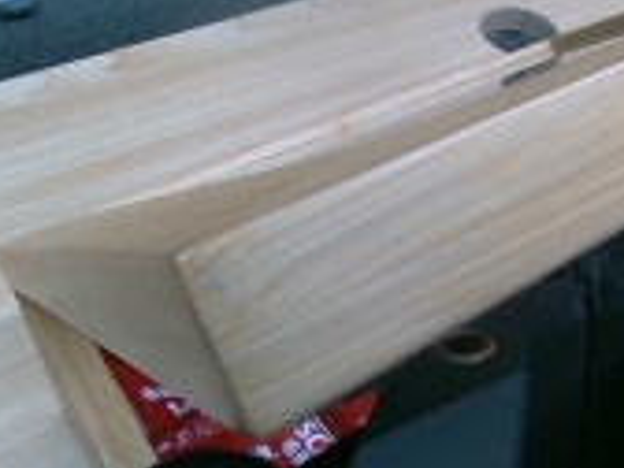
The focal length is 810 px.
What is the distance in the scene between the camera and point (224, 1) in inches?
60.02

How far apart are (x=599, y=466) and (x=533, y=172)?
0.034 m

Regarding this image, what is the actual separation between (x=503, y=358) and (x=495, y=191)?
0.016 meters

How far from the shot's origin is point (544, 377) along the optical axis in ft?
0.251

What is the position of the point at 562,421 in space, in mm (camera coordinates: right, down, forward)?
(25, 19, 78)

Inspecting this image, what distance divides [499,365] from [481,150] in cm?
2.0

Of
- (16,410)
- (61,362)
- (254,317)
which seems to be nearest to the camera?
(254,317)

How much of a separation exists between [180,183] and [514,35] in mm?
221

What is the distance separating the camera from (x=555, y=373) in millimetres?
77

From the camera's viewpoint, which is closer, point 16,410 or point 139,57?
point 16,410

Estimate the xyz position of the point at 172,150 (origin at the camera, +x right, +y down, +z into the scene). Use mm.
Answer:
(-63, -40, 394)

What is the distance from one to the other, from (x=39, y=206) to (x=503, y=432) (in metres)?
0.337

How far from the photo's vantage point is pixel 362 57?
1.457 ft

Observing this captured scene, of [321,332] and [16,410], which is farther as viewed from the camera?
[16,410]

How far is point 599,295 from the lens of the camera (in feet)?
0.250

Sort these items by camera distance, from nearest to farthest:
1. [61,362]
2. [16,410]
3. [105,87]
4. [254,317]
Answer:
[254,317]
[61,362]
[16,410]
[105,87]

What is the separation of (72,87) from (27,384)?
0.163 m

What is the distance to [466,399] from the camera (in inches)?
2.59

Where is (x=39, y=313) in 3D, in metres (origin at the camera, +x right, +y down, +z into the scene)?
(-0.075, 0.022, 0.250)

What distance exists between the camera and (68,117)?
406 millimetres

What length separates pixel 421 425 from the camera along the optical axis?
64 millimetres

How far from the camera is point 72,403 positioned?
0.233 m

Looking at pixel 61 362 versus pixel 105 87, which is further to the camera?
pixel 105 87
